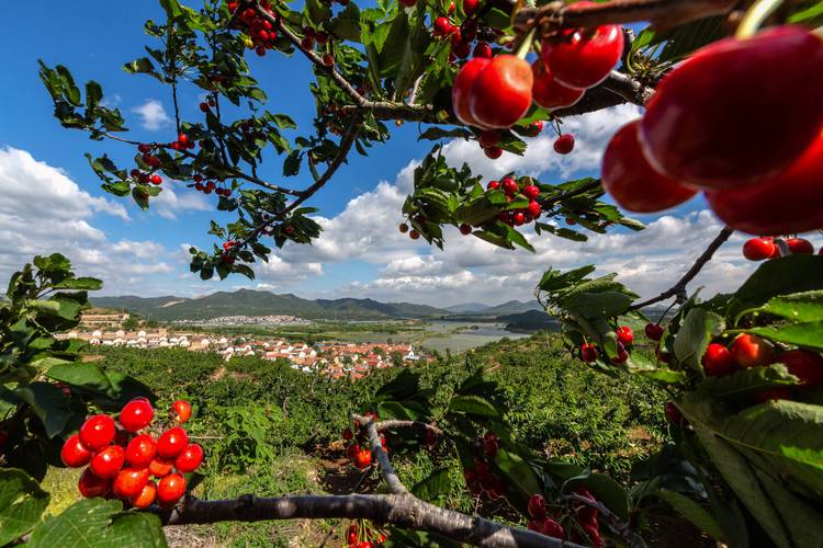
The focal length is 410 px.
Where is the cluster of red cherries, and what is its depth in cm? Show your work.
Pixel: (134, 456)
Edges: (60, 457), (203, 455)
Size in the image = sqrt((203 - 60)**2 + (457 - 455)**2) = 143 px
True size ~ 7.5 cm
Depth = focal length * true size / size in the image = 410 * 7.5 / 143 = 21.5 cm
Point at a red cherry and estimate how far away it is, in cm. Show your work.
Pixel: (638, 177)
Edges: (609, 143), (667, 208)
Size in the image = sqrt((667 - 609)**2 + (208 - 143)**2) = 87 px
True size ~ 2.4 cm
Depth = focal length * true size / size in the image = 410 * 2.4 / 87 = 11.3 cm
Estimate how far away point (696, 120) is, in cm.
9.6
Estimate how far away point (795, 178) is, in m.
0.097
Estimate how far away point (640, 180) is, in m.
0.112
